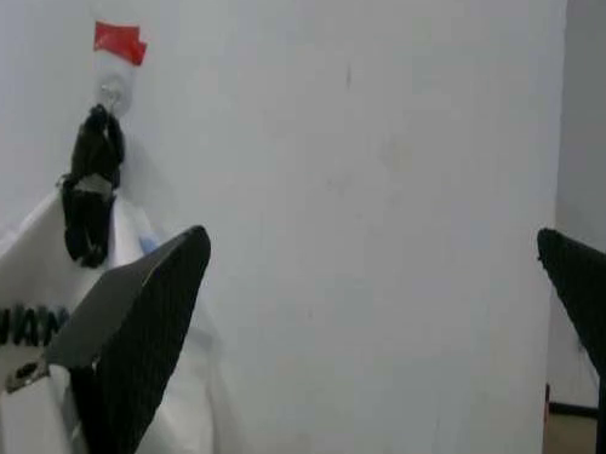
The camera depth at the wall near (x=371, y=182) is 437 mm.
The distance between the camera and point (x=273, y=219) comes out to 438 mm.
Measured in 3D, the distance from the wall near (x=371, y=182) to point (x=51, y=297) is 358 mm.
The distance separating point (x=360, y=34) and point (x=522, y=131) is roughly 204 mm.
Point (x=543, y=49) lies at roughly 439 mm from the camera.
Point (x=522, y=131) has a depth from the camera of 433 mm.
Point (x=133, y=27) lies at roughly 460 mm from the camera.
Point (x=415, y=256) lies at roughly 429 mm from the camera.
